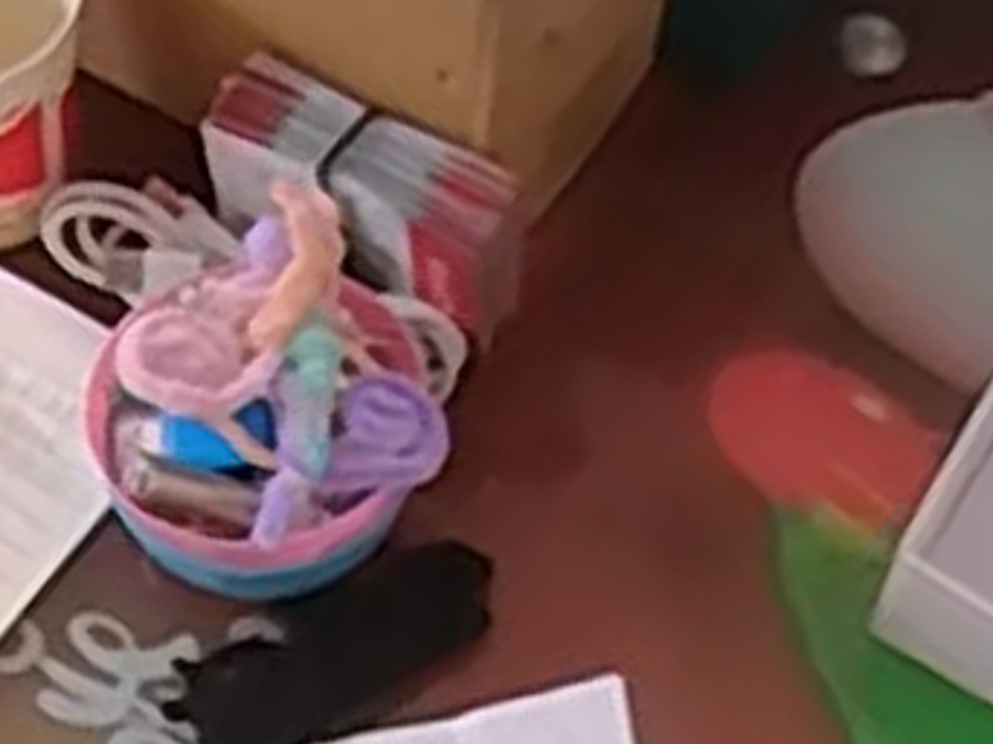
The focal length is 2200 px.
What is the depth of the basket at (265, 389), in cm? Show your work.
Edge pixels: (147, 555), (435, 310)
Physical size ≈ 9.7 cm
Apparent size = √((435 - 147)² + (555 - 310)²) = 378 px
Distance from the camera = focal length × physical size / apparent size = 2200 × 9.7 / 378 = 56.5 cm
